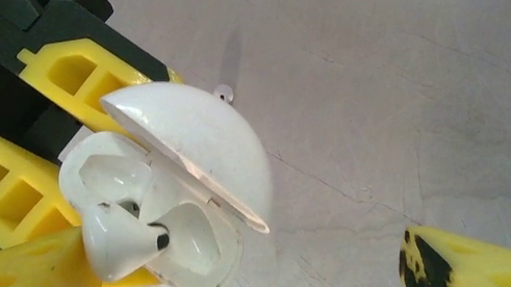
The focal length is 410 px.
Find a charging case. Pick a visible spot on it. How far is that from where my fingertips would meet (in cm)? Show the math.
Where the fingertips would meet: at (251, 249), depth ≈ 9.3 cm
Charging case: at (219, 166), depth ≈ 8.4 cm
Forward = object depth - fingertip depth = 8.4 - 9.3 = -0.9 cm
Right of the fingertips ≈ -0.7 cm
Down from the fingertips ≈ -2.0 cm
Straight-line distance = sqrt(forward^2 + right^2 + down^2) = sqrt((-0.9)^2 + (-0.7)^2 + (-2.0)^2) = 2.3 cm
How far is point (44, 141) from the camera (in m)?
0.153
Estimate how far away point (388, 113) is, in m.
0.271
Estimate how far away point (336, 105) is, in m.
0.286
